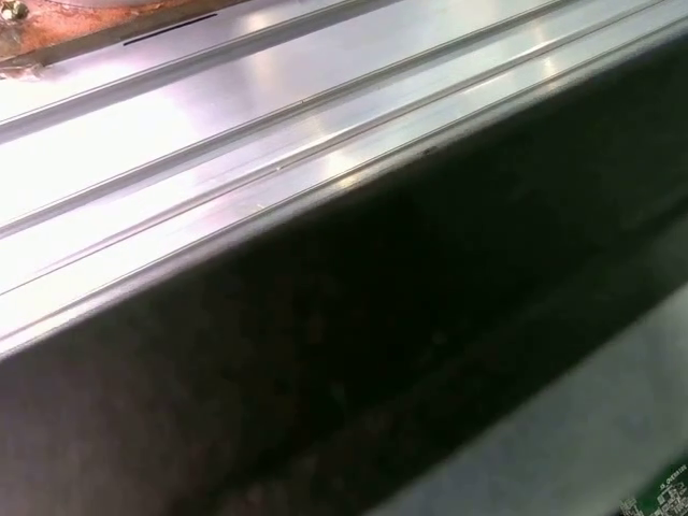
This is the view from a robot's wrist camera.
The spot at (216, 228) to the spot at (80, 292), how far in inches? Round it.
They're about 2 inches apart.
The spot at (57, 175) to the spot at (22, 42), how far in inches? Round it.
They're about 2 inches apart.
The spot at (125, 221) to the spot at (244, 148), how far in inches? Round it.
They're about 2 inches apart.
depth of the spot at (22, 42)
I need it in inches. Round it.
7 inches from the camera.
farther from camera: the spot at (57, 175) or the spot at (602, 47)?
My answer is the spot at (602, 47).
